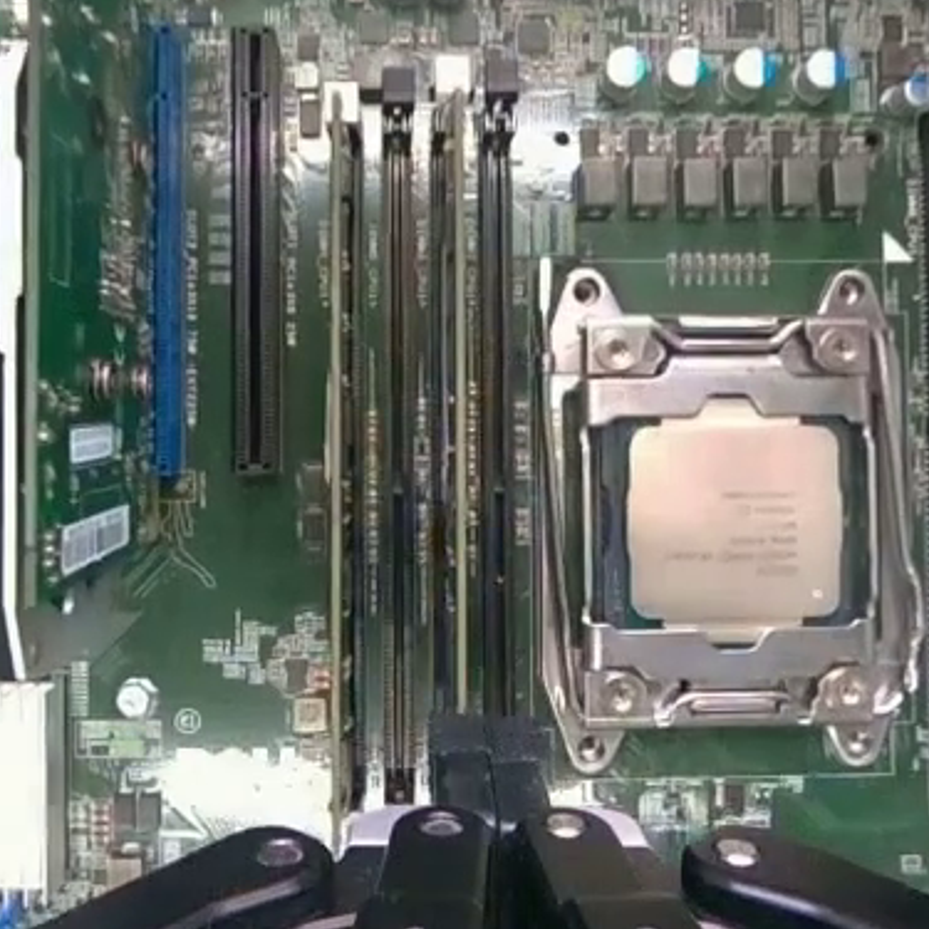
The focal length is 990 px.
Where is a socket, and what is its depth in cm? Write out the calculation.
Position in the image: (734, 504)
Endpoints: (730, 315), (730, 724)
Apparent span = 724 - 315 = 409 px
True span ≈ 8.3 cm
Depth = focal length × true span / apparent span = 990 × 8.3 / 409 = 20.1 cm
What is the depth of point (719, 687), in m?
0.198
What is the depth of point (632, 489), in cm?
19.7
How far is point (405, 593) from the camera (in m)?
0.200
